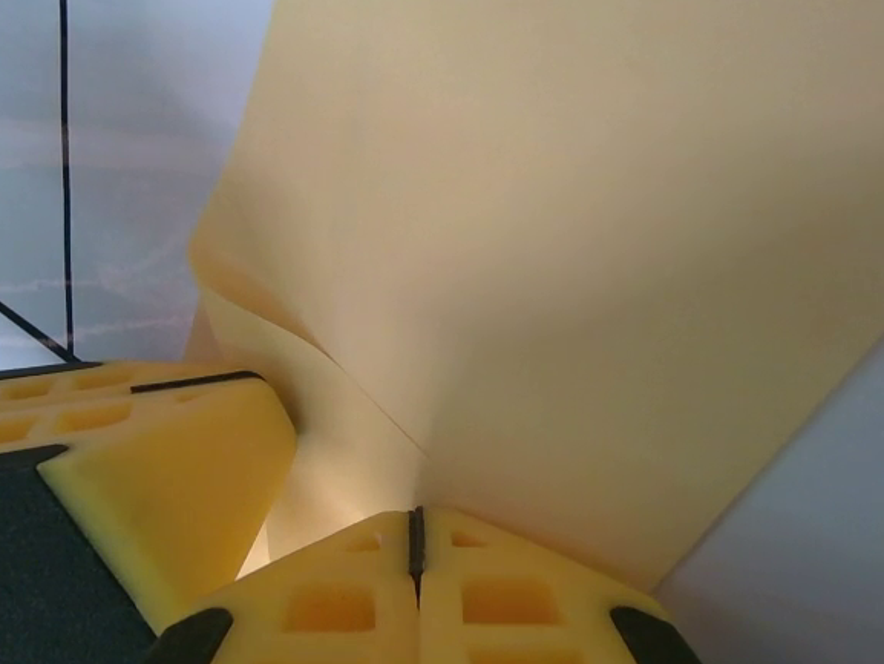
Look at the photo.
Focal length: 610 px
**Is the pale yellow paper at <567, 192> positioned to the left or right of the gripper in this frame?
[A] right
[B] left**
[A] right

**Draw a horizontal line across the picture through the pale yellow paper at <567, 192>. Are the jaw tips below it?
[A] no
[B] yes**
[B] yes

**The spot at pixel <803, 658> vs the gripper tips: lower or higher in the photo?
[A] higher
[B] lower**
[B] lower

